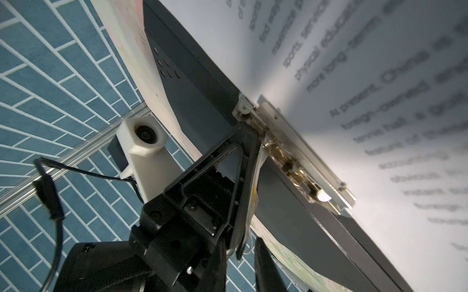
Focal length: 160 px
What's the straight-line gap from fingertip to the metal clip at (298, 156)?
about 0.061 m
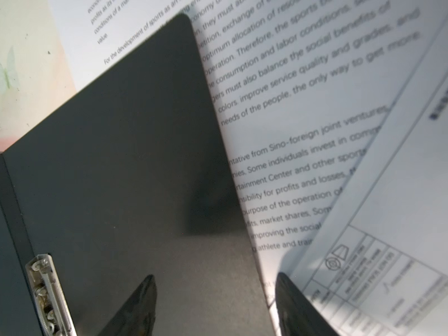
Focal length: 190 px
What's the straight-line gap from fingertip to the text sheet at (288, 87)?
about 0.094 m
